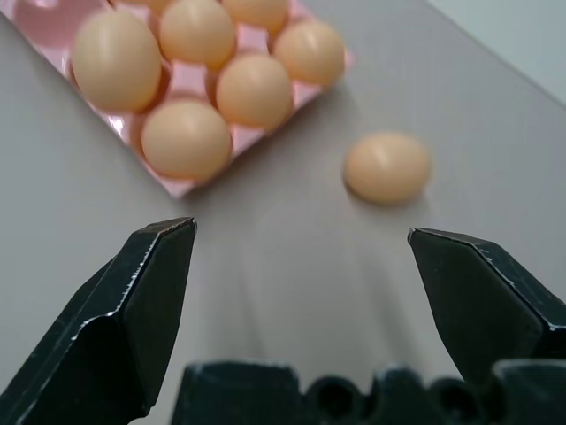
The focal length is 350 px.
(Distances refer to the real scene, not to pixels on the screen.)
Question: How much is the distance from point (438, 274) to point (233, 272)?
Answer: Just about 4.3 inches.

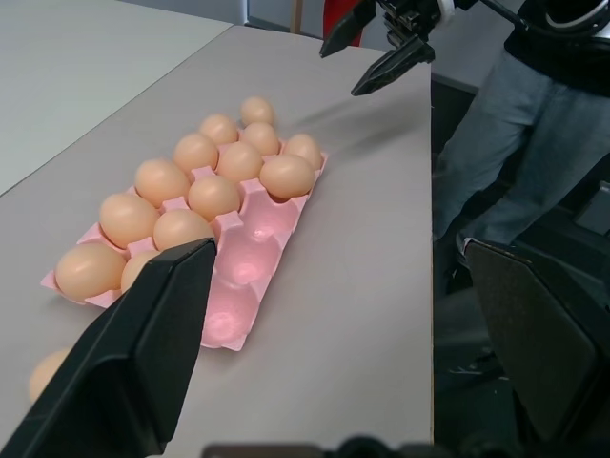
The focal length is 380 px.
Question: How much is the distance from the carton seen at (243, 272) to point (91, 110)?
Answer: Just about 12.5 inches.

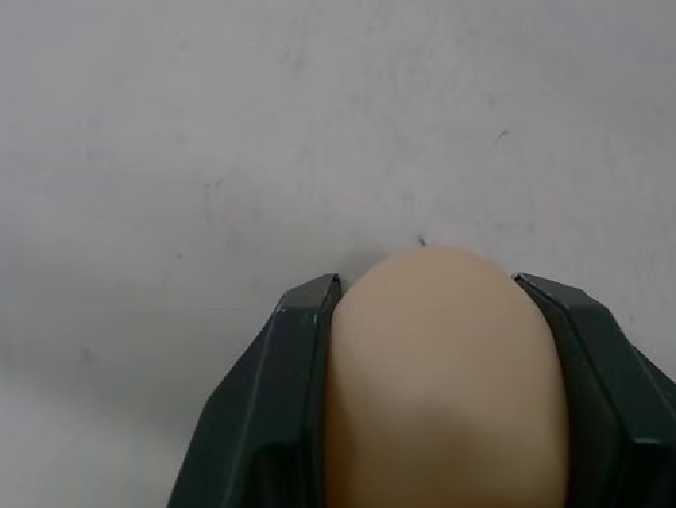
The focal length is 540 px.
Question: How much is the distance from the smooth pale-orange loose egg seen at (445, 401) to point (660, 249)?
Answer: Just about 3.0 inches.

